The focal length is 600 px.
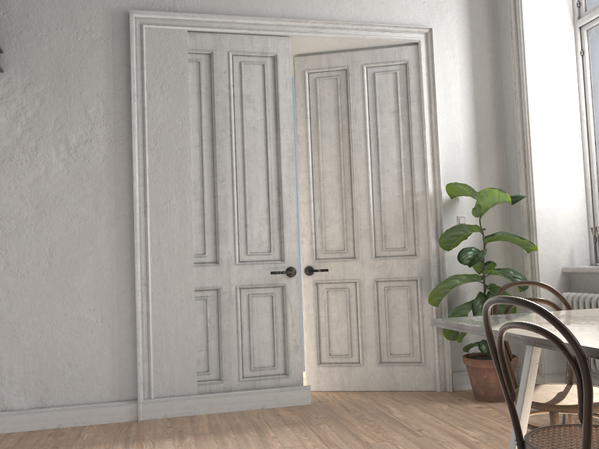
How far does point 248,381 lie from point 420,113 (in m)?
2.51

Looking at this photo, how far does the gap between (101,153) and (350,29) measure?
7.05 feet

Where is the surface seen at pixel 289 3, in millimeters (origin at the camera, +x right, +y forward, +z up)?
(-79, 4663, 1726)

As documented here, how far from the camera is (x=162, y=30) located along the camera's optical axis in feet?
14.5

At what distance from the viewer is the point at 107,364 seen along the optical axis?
4159 mm

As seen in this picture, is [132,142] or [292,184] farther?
[292,184]

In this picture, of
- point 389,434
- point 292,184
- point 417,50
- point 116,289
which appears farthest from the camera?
point 417,50

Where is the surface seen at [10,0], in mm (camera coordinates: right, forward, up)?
(-2025, 4198, 1571)

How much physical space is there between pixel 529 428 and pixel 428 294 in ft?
7.65

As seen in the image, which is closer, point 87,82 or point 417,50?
point 87,82

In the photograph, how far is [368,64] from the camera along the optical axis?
495cm

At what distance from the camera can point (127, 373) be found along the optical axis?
4.18m

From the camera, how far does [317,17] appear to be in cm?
471

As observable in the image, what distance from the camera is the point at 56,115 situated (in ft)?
13.8

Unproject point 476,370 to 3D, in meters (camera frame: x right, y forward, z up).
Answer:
(1.27, 4.29, -1.05)

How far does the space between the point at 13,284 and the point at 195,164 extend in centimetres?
149

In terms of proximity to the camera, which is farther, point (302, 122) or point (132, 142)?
point (302, 122)

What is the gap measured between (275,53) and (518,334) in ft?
10.8

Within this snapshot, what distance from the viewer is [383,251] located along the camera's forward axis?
16.0 ft

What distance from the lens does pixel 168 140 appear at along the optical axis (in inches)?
172

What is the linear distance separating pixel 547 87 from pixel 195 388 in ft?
11.6

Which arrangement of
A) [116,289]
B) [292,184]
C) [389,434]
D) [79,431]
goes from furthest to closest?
1. [292,184]
2. [116,289]
3. [79,431]
4. [389,434]

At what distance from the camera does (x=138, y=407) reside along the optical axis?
13.6ft
